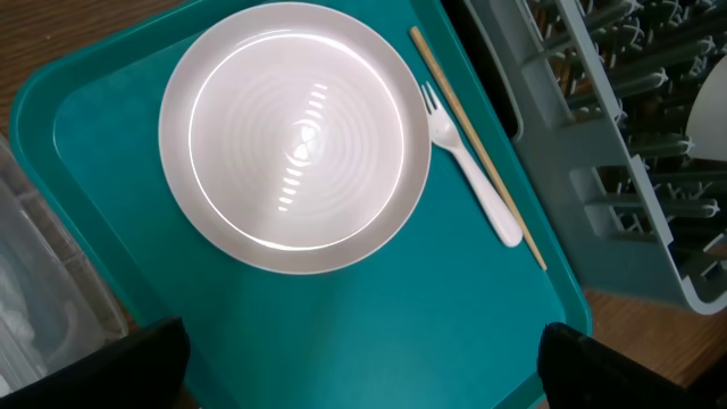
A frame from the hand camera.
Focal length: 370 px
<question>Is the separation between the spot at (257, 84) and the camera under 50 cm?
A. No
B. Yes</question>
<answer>B</answer>
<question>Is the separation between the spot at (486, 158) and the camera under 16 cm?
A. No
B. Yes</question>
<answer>A</answer>
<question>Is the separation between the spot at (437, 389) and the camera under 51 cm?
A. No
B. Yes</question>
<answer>B</answer>
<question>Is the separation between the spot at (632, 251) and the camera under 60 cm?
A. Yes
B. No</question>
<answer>A</answer>
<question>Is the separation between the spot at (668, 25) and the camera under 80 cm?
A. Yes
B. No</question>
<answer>A</answer>
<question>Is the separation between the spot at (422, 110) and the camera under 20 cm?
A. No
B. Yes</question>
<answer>A</answer>
